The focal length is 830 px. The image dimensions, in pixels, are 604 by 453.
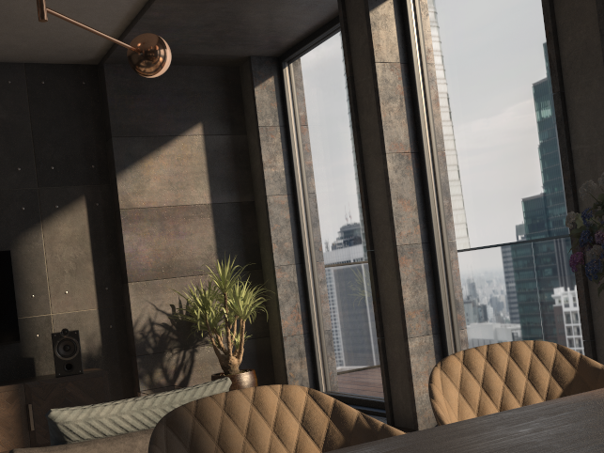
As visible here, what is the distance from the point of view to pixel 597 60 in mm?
3779

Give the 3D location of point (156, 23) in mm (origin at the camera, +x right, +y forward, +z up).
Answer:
(-1043, 6087, 1452)

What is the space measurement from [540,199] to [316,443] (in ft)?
10.5

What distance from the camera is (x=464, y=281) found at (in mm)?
5200

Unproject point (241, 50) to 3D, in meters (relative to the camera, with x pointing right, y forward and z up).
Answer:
(-0.49, 6.97, 1.45)

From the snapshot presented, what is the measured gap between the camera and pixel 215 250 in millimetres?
7166

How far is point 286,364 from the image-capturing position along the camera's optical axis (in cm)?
698

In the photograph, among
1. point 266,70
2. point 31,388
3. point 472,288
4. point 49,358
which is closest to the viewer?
point 472,288

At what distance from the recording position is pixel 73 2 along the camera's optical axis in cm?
563

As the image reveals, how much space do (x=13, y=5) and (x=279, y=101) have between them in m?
2.39

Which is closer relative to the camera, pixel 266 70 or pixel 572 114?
pixel 572 114

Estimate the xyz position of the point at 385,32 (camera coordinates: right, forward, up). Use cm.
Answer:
(55, 547, 127)

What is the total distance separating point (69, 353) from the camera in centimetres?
626

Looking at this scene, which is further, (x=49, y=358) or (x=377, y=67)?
(x=49, y=358)

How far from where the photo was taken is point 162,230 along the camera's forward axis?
275 inches

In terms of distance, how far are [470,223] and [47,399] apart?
3.33m

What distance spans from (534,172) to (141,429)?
2961mm

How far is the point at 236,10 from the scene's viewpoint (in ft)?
19.6

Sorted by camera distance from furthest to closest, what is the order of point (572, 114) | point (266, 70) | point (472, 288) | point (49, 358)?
1. point (266, 70)
2. point (49, 358)
3. point (472, 288)
4. point (572, 114)

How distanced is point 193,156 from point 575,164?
3.95 m

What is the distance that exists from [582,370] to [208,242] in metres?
5.40

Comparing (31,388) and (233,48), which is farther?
(233,48)

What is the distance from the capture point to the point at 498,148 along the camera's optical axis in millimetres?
4833
